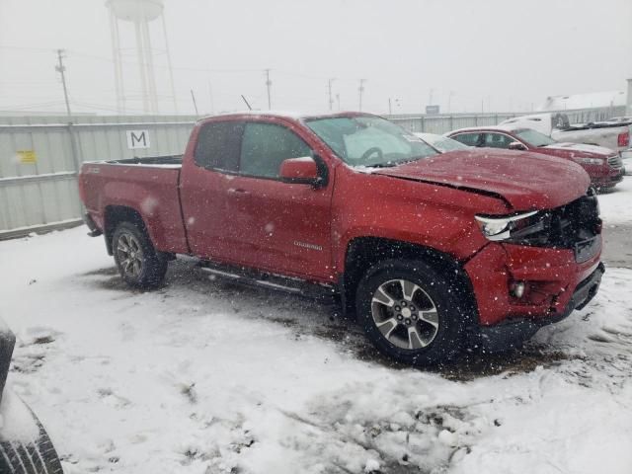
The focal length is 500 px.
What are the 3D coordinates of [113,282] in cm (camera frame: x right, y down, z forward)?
(-253, 57, 623)

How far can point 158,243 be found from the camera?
5.38 metres

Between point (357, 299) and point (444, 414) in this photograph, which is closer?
point (444, 414)

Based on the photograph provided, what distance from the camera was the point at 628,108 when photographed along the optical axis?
92.3ft

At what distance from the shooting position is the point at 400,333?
3.71 metres

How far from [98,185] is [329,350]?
3613mm

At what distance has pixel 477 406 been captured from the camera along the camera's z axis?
3.08 metres

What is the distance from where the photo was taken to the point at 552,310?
320 centimetres

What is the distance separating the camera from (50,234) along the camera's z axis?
31.9 feet

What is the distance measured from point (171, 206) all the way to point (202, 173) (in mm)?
587

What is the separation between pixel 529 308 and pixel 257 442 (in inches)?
73.7

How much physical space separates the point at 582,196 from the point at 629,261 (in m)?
2.84

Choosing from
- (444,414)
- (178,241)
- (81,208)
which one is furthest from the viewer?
(81,208)

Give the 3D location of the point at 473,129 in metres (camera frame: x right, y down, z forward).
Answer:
(3.34, -2.27, 10.61)

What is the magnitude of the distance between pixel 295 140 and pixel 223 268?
4.91 ft

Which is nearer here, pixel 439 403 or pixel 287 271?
pixel 439 403

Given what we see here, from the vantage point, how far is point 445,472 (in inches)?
101

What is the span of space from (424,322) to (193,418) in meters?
1.67

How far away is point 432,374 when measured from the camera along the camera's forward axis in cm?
350

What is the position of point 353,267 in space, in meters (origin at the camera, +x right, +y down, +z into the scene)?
(0.28, 0.23, 3.81)

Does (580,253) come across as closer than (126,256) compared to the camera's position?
Yes

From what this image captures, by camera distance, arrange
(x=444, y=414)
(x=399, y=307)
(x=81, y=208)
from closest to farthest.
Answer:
(x=444, y=414), (x=399, y=307), (x=81, y=208)

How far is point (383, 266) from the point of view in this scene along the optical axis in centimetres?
355
